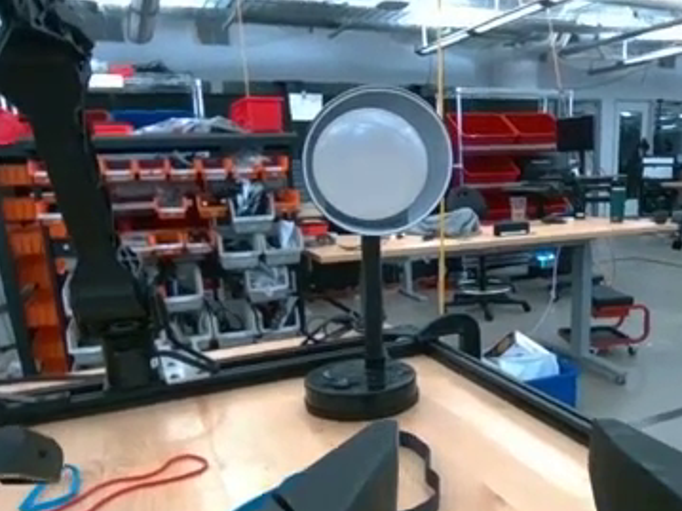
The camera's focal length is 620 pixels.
What is the lateral distance, with direction, from the gripper tips to the desk lamp, in m? Use a full sentence.
Answer:
With respect to the gripper tips, the lateral displacement of the desk lamp is 0.056m left.
0.2m forward along the gripper axis — would that still leave it short of the desk lamp? Answer yes or no.
Answer:
yes
Vertical misalignment, gripper frame, to the desk lamp: how much and which way, in m? Use a full sentence.
Answer:
In the eye-in-hand camera, the up/down gap between the gripper's aim and the desk lamp is 0.024m up.
